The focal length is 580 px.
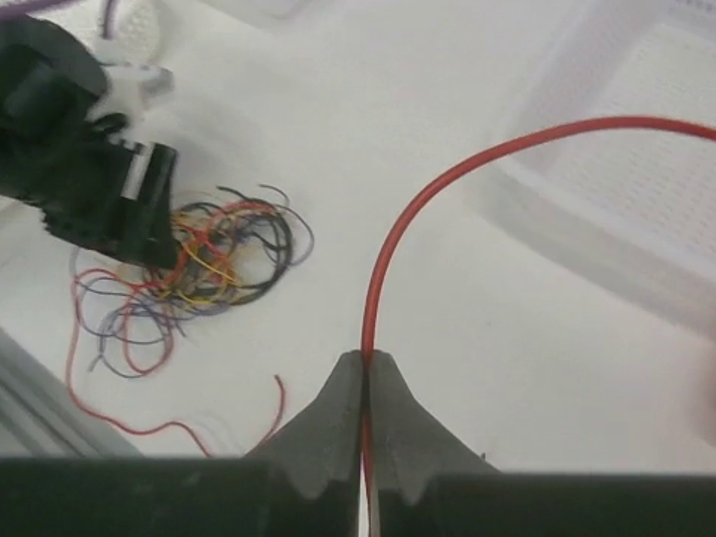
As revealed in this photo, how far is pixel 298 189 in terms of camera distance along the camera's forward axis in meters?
0.58

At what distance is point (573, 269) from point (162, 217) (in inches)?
14.07

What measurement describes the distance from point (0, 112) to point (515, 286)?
0.40 m

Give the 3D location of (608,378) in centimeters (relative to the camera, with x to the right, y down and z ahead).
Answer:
(20.5, 9.0, 46.7)

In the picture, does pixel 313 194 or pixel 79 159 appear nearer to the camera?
pixel 79 159

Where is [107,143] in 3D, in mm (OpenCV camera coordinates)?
(-187, -93, 440)

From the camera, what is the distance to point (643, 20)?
61.0cm

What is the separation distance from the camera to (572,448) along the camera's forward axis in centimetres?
44.6

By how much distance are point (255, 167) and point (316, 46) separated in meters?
0.17

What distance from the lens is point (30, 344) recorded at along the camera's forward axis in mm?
537

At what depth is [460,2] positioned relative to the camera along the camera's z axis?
67.4 centimetres

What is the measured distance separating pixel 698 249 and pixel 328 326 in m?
0.34

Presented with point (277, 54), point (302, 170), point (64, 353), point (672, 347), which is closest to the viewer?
point (672, 347)

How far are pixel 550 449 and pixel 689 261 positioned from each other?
0.575ft

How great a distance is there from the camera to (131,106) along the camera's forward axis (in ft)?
1.48

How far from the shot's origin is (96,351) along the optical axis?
1.725ft

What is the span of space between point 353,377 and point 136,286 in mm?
475

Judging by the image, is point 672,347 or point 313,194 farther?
point 313,194

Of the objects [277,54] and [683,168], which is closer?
[683,168]

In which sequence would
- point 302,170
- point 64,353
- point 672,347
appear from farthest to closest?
point 302,170, point 64,353, point 672,347

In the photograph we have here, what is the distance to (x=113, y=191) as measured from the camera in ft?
1.48

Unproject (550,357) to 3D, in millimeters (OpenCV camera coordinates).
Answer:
(161, 75, 480)

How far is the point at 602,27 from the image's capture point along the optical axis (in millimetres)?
547
